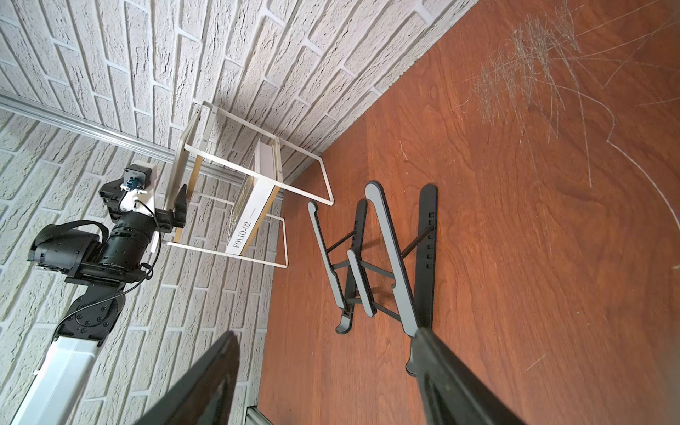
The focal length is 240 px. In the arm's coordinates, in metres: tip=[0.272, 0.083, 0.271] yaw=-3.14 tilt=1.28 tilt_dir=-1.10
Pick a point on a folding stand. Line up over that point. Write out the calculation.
Folding stand: at (414, 309)
Going straight down, the gripper lands at: (569, 360)
Error right in the picture: about -0.129 m
Error up in the picture: about 0.057 m
Picture right, in the arm's axes = (cos(yaw), sin(yaw)) = (cos(-3.14), sin(-3.14)) = (-1.000, -0.002)
Picture up, in the arm's axes = (-sin(yaw), cos(yaw)) = (0.002, -1.000)
Move = error right * picture right + error up * picture up = -0.129 * (-1.000, -0.002) + 0.057 * (0.002, -1.000) = (0.129, -0.057) m
New position = tip + move = (0.272, 0.083) + (0.129, -0.057) = (0.401, 0.026) m
Distance to move = sqrt(0.129^2 + (-0.057)^2) = 0.141 m
Already lined up (within 0.02 m)? 0.141 >= 0.02, so no
